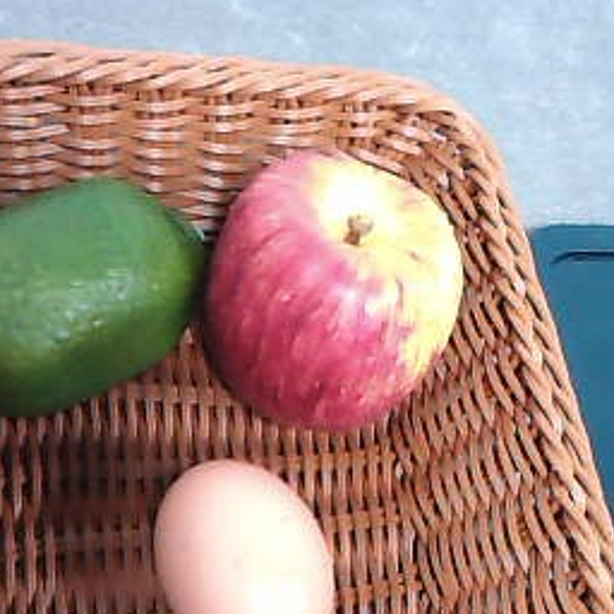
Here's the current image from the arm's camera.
breadth of the apple at [336, 262] ... 6.6 centimeters.
camera range to the green fruit at [56, 298] ... 27.2 centimeters.
